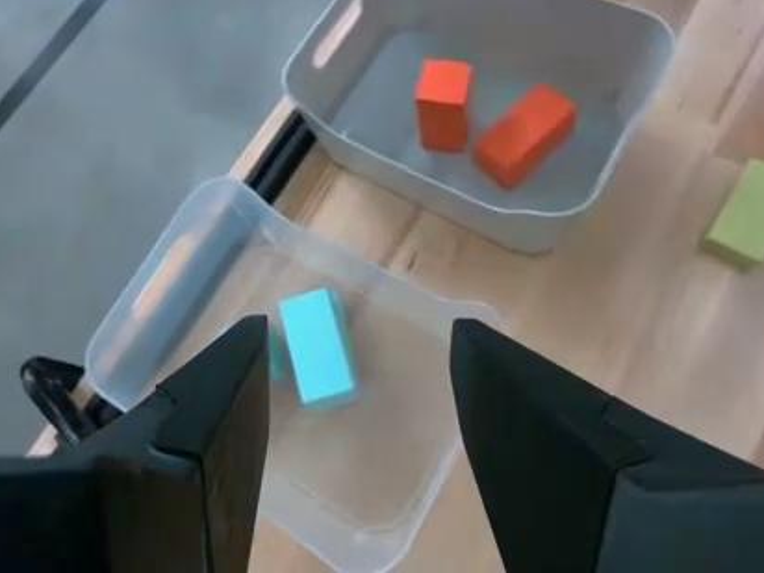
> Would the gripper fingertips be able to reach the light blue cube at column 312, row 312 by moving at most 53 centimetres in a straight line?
yes
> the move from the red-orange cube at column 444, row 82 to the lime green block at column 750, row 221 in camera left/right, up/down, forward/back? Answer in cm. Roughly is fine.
right: 17 centimetres, then down: 8 centimetres, then back: 2 centimetres
